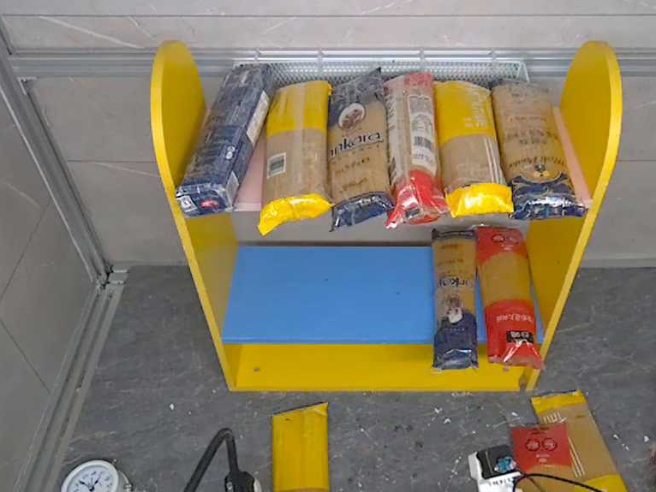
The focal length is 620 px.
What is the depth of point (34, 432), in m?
1.055
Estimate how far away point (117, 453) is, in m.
0.978
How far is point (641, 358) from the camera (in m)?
1.101
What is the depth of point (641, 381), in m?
1.069
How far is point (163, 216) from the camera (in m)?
0.747
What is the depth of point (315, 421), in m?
0.981
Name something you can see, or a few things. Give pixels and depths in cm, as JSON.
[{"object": "blue gold spaghetti bag", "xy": [456, 347], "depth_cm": 88.1}, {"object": "dark blue spaghetti box", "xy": [229, 124], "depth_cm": 75.4}, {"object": "blue bottom spaghetti bag", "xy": [541, 174], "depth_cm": 71.1}]
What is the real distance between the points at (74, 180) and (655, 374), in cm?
108.1
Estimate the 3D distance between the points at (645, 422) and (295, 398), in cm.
57.4
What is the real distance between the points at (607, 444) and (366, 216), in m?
0.559
